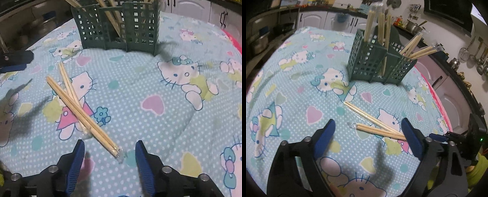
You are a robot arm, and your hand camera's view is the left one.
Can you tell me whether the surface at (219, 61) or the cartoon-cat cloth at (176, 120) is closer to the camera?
the cartoon-cat cloth at (176, 120)
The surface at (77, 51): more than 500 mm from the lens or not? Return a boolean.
false
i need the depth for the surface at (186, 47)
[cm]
27.4 cm
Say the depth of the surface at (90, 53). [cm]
27.6 cm
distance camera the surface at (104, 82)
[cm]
20.3 cm
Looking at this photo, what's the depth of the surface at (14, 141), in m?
0.139 m
